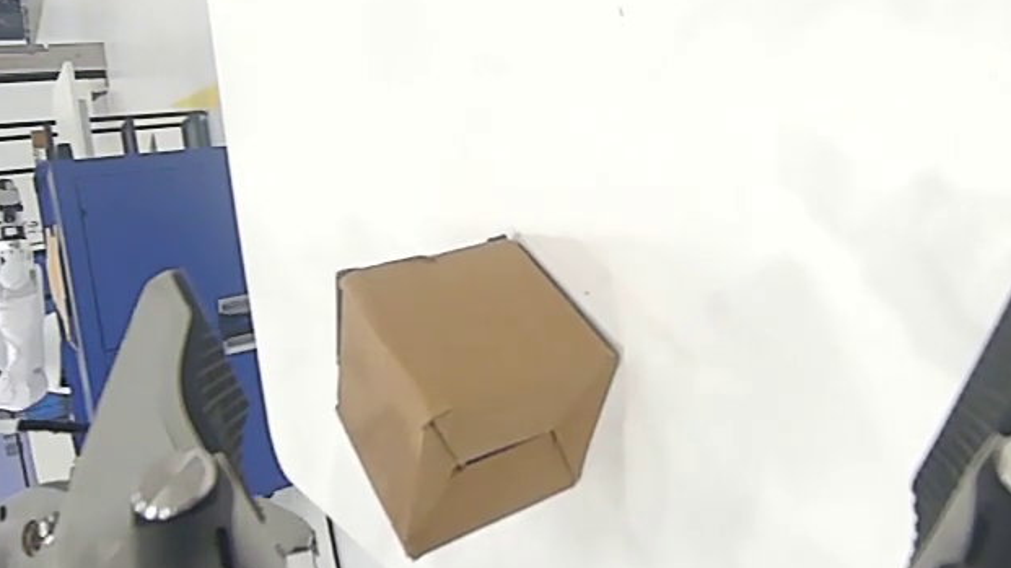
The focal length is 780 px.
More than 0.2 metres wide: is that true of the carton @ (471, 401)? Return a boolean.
false

